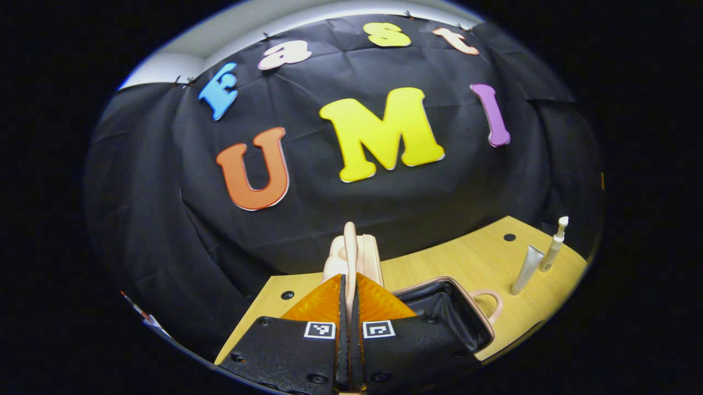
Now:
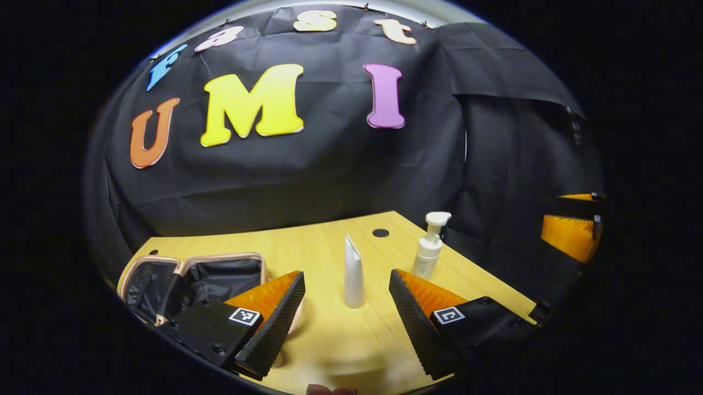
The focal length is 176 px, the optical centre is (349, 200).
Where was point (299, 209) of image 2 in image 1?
[447, 228]
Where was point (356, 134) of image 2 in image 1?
[484, 155]
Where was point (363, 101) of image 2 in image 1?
[481, 123]
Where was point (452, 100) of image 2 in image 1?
[527, 105]
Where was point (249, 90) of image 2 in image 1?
[380, 117]
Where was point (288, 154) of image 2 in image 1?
[438, 181]
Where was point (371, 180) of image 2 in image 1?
[496, 193]
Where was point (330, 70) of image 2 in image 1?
[442, 92]
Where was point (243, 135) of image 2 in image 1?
[389, 167]
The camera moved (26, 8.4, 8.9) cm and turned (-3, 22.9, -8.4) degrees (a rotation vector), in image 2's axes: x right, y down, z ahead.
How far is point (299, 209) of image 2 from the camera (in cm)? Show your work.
In image 1: (447, 228)
Lens distortion: too large to triangulate
Depth: about 57.0 cm
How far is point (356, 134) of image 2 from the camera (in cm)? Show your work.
In image 1: (484, 155)
Lens distortion: too large to triangulate
Depth: about 53.5 cm
